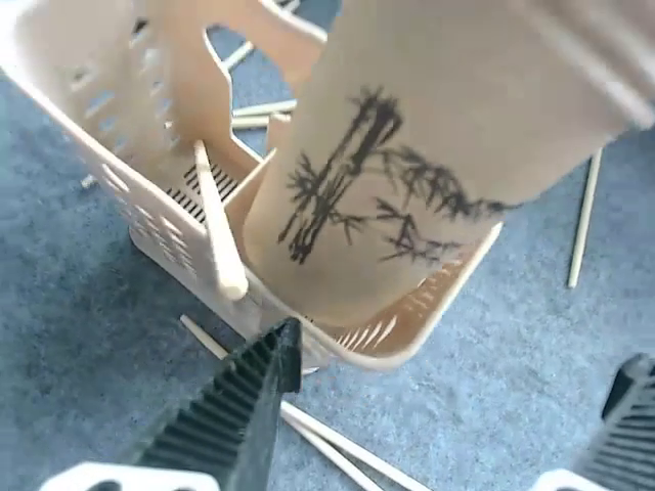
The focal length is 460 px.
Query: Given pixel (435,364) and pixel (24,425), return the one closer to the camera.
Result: Of pixel (24,425) and pixel (435,364), the one nearer the lens is pixel (24,425).
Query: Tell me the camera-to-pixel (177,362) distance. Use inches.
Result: From the viewpoint of this photo, pixel (177,362) is 10.9 inches away.
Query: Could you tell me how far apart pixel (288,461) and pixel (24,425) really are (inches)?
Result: As the crow flies, pixel (288,461) to pixel (24,425) is 5.8 inches.
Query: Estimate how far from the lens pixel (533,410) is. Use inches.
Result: The distance from the camera to pixel (533,410) is 12.1 inches.
